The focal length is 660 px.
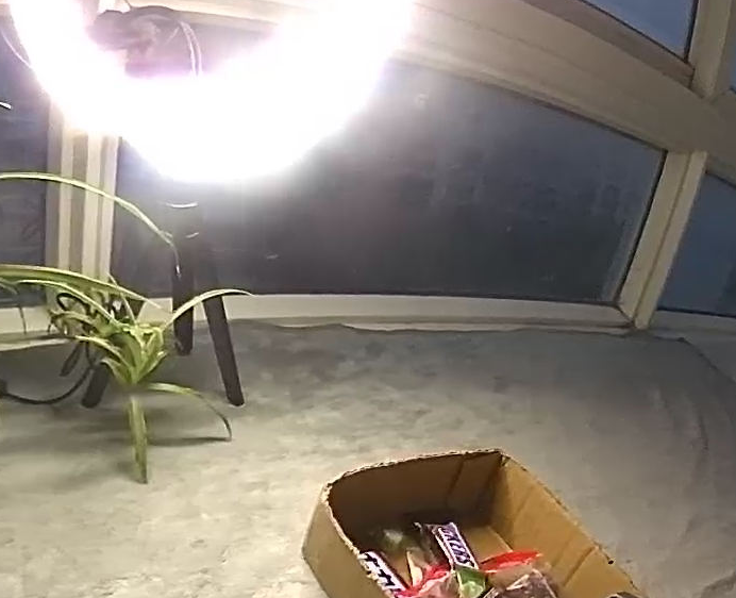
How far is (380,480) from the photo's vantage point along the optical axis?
16.64 inches

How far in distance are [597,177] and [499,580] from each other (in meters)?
0.70

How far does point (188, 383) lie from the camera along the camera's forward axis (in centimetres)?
56.9

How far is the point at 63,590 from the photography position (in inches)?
12.81

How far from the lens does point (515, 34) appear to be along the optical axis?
0.68 meters

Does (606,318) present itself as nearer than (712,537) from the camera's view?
No

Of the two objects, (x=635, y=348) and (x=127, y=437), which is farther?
(x=635, y=348)

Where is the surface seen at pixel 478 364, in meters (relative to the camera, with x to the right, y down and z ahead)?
(0.131, 0.072, 0.769)

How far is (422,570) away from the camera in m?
0.40

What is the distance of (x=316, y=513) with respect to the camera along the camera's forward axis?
380mm

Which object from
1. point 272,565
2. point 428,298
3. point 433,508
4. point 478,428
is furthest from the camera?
point 428,298

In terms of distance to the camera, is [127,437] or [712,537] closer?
[127,437]

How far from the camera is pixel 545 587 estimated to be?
396mm

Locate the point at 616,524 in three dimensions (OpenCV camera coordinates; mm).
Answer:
(239, 188, 551)

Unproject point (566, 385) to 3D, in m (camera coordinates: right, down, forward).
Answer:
(0.250, 0.095, 0.788)

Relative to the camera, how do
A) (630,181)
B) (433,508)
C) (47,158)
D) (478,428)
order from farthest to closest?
(630,181)
(478,428)
(47,158)
(433,508)

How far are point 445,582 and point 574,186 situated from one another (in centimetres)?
71.2

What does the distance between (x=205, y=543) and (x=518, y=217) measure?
2.145 feet

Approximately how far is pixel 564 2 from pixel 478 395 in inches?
20.18

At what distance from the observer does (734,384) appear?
40.45 inches

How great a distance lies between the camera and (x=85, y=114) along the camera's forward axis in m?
0.40

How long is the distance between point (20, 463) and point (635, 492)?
0.57 metres

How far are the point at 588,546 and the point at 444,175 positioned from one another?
1.642ft
